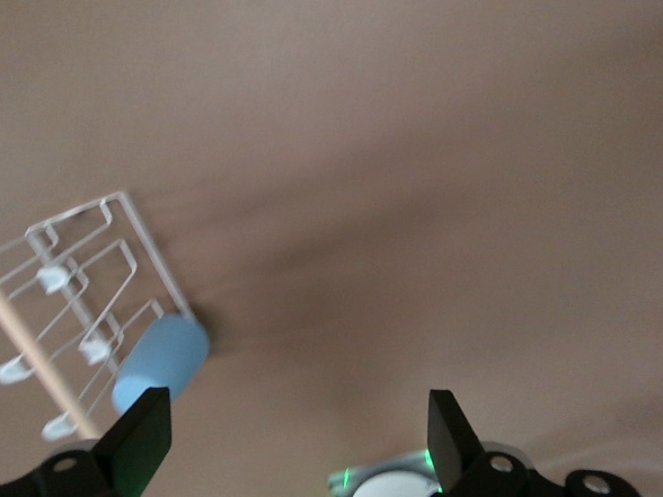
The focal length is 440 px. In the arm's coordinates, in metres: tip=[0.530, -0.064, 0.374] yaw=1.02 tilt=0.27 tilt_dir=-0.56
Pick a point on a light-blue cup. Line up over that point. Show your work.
Light-blue cup: at (161, 361)
Where the gripper would land: (319, 173)
Offset right in the picture ≈ -0.175 m
Offset up in the picture ≈ -0.178 m
Picture right, in the arm's axes = (cos(yaw), sin(yaw)) = (cos(1.02), sin(1.02)) = (0.523, 0.852)
Picture up, in the arm's axes = (-sin(yaw), cos(yaw)) = (-0.852, 0.523)
Move = offset right × picture right + offset up × picture up = -0.175 × (0.523, 0.852) + (-0.178) × (-0.852, 0.523) = (0.060, -0.242) m
New position = tip + move = (0.530, -0.064) + (0.060, -0.242) = (0.590, -0.306) m
Length of the move = √(0.060² + (-0.242)²) = 0.249 m
Lined up already (within 0.02 m)? 0.249 ≥ 0.02, so no
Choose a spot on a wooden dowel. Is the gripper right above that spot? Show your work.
Wooden dowel: at (23, 338)
Where the gripper would land: (319, 173)
Offset right in the picture ≈ -0.269 m
Offset up in the picture ≈ -0.107 m
Picture right, in the arm's axes = (cos(yaw), sin(yaw)) = (cos(1.02), sin(1.02)) = (0.523, 0.852)
Picture up, in the arm's axes = (-sin(yaw), cos(yaw)) = (-0.852, 0.523)
Move = offset right × picture right + offset up × picture up = -0.269 × (0.523, 0.852) + (-0.107) × (-0.852, 0.523) = (-0.050, -0.285) m
New position = tip + move = (0.530, -0.064) + (-0.050, -0.285) = (0.480, -0.349) m
Length of the move = √((-0.050)² + (-0.285)²) = 0.289 m
Lined up (within 0.02 m)? 0.289 ≥ 0.02, so no
